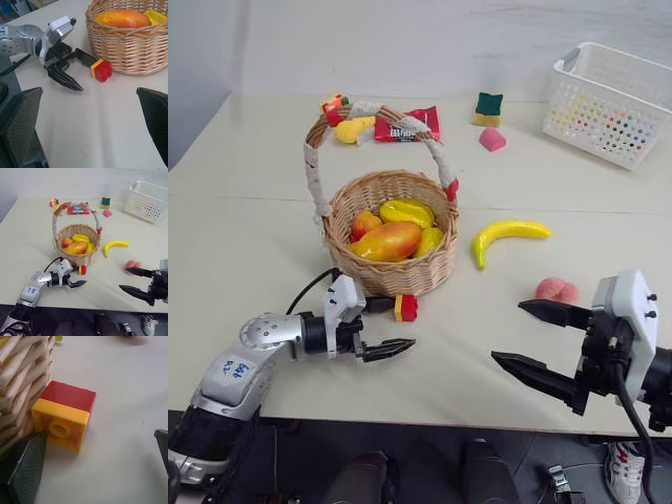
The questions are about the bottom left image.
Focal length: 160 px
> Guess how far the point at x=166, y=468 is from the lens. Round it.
approximately 9 cm
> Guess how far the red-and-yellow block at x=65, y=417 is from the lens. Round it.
approximately 9 cm
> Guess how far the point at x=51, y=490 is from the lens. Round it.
approximately 9 cm
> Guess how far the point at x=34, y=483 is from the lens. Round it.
approximately 7 cm
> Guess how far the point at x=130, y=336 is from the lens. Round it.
approximately 24 cm
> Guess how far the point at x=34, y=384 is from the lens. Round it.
approximately 10 cm
